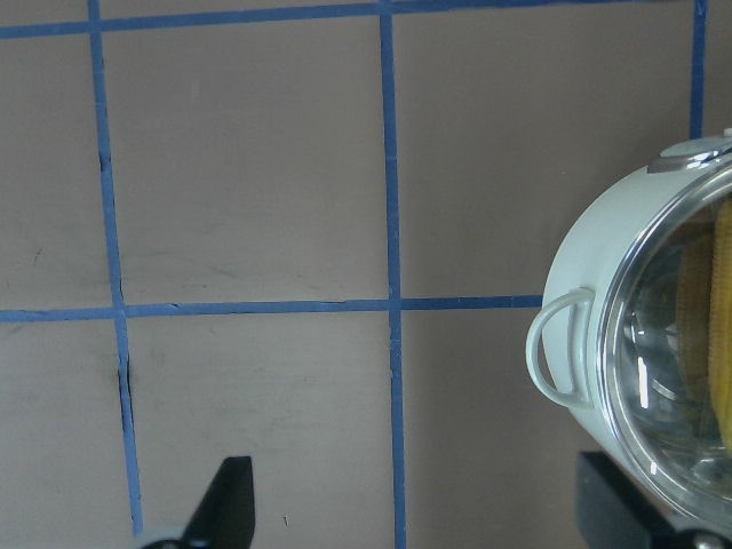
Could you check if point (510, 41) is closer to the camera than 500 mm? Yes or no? Yes
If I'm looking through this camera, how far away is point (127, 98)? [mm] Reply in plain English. From where the picture was taken, point (127, 98) is about 439 mm away.
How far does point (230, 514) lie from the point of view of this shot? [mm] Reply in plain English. Point (230, 514) has a depth from the camera of 124 mm.
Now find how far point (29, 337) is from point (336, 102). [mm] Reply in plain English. A straight line from point (336, 102) to point (29, 337) would be 341 mm long.
